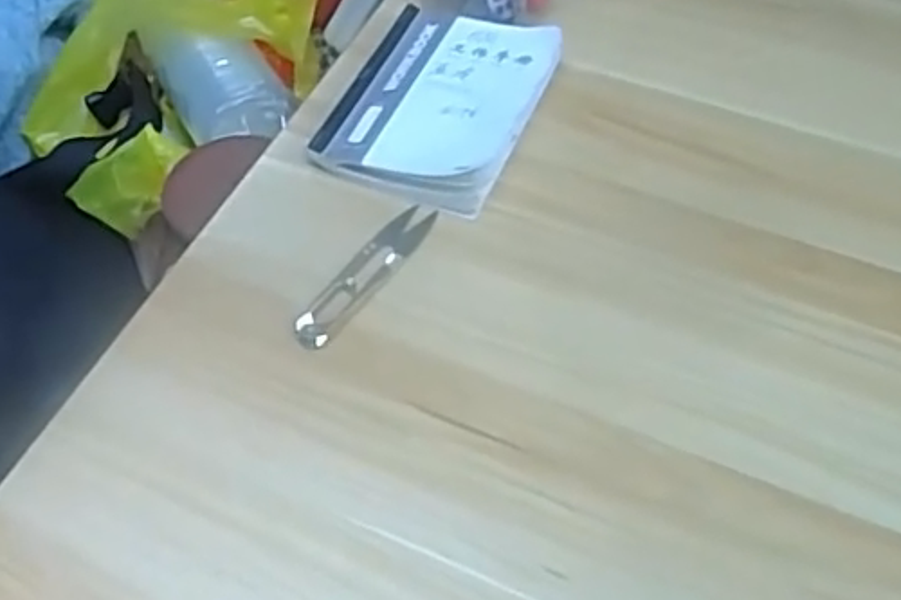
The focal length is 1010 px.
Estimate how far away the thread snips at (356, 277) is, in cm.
50.0
